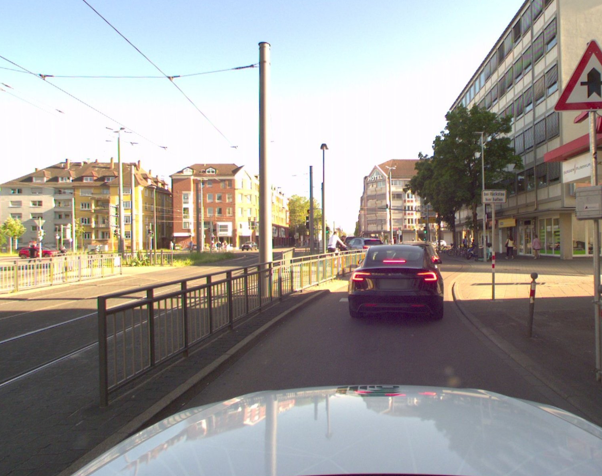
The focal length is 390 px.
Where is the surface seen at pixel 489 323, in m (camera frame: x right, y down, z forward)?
(3.35, 1.49, 6.37)

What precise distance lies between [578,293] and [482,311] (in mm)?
3906

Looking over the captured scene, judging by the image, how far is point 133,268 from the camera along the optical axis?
2310cm

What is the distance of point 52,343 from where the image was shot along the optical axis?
6.27 m

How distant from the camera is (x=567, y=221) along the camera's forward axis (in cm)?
2259

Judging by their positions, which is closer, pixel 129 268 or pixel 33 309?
pixel 33 309

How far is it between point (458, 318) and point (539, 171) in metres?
25.0

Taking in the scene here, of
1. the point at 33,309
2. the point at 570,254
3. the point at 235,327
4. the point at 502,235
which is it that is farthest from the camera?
the point at 502,235

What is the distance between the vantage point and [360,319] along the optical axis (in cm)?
703

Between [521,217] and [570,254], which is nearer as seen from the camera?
[570,254]

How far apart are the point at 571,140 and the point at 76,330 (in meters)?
10.1

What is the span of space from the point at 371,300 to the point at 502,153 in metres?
27.4

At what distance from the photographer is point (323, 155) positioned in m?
13.1

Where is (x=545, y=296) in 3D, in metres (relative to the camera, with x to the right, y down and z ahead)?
(6.19, 1.45, 8.87)

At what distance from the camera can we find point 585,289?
966cm

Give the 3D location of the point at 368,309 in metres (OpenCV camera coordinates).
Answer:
(1.28, 1.30, 6.95)

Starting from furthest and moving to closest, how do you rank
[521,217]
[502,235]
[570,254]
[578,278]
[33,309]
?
1. [502,235]
2. [521,217]
3. [570,254]
4. [578,278]
5. [33,309]

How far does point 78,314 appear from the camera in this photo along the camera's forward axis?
28.1 ft

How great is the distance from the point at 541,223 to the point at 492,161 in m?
6.14

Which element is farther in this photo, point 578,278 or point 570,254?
point 570,254

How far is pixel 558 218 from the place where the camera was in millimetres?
26239

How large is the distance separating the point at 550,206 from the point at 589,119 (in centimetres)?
2562

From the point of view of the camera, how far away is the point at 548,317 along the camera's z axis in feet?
21.3
